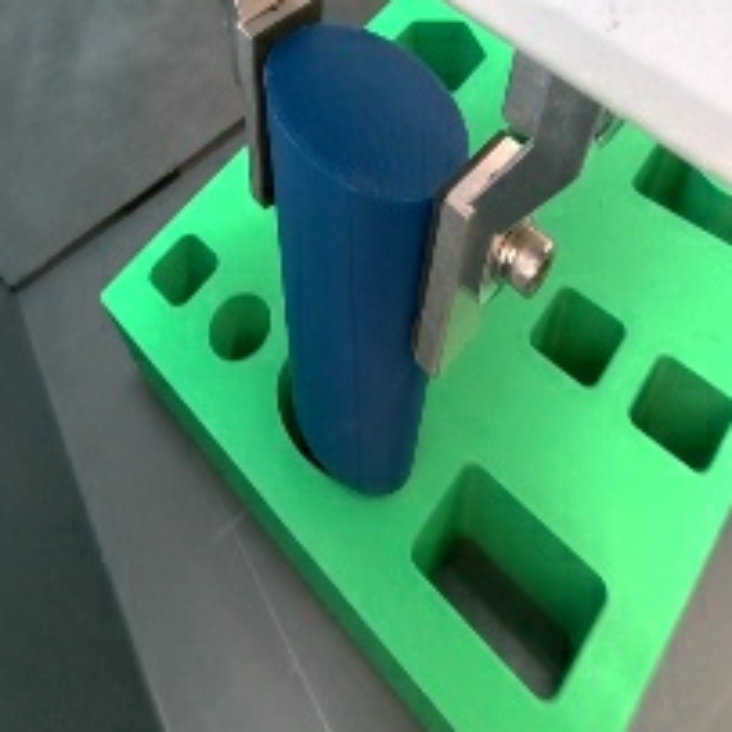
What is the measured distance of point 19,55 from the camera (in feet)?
1.00

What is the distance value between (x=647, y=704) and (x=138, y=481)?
8.56 inches

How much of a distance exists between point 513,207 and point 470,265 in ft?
0.04

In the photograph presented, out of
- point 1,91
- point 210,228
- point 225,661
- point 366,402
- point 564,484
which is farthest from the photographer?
point 1,91

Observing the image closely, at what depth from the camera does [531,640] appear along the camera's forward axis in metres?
0.22

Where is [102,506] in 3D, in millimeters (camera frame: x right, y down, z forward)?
(-123, 49, 254)

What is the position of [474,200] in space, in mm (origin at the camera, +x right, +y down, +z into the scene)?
(21, -24, 111)

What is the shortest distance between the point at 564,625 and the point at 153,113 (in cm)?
30.3

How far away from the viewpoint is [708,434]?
0.21 metres

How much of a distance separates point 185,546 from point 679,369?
20.2 centimetres

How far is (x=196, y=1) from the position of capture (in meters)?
0.34

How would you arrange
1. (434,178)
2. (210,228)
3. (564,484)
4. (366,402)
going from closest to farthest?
(434,178), (366,402), (564,484), (210,228)

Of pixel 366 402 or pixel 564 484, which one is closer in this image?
pixel 366 402

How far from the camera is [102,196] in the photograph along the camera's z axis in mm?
329

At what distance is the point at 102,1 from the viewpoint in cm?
31.9

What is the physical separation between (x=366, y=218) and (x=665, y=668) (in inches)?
6.91

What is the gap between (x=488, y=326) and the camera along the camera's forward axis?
0.22 m

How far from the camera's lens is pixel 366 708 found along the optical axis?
0.688ft

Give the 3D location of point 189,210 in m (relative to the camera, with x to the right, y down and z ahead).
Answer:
(-0.084, -0.055, 0.263)

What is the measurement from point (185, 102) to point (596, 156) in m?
0.24

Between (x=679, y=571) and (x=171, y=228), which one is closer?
(x=679, y=571)

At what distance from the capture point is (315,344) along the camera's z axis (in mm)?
152

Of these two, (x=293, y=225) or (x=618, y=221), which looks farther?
(x=618, y=221)
